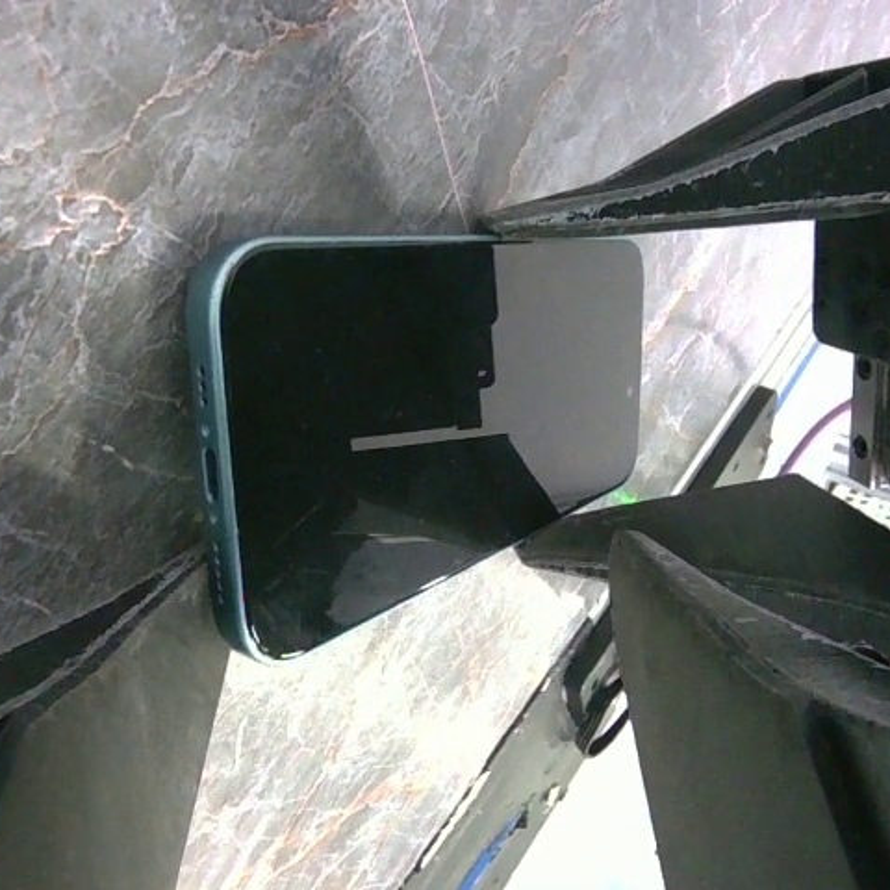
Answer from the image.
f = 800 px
Distance of the phone located at <419, 362> from the gripper fingertips (centimetres)? Round it. Number only.
=> 3
